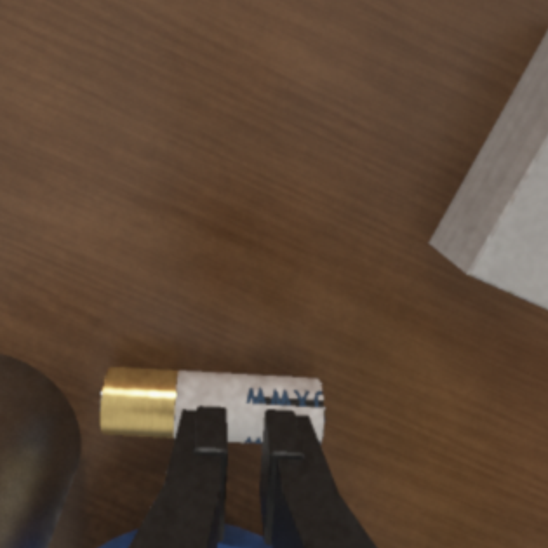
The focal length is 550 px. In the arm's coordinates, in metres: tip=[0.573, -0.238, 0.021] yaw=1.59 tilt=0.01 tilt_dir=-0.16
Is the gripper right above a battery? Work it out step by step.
Battery: pixel (171, 392)
Where the gripper would land: (238, 357)
Gap right in the image ≈ -0.022 m
Gap up in the image ≈ -0.004 m
Image right, in the arm's axes = (cos(yaw), sin(yaw)) = (cos(1.59), sin(1.59)) = (-0.019, 1.000)
Image up, in the arm's axes = (-sin(yaw), cos(yaw)) = (-1.000, -0.019)
Move = gap right × image right + gap up × image up = -0.022 × (-0.019, 1.000) + (-0.004) × (-1.000, -0.019) = (0.004, -0.022) m
Target = tip + move = (0.573, -0.238) + (0.004, -0.022) = (0.577, -0.260) m
Length of the move = √(0.004² + (-0.022)²) = 0.022 m
Lined up (within 0.02 m)? 0.022 ≥ 0.02, so no
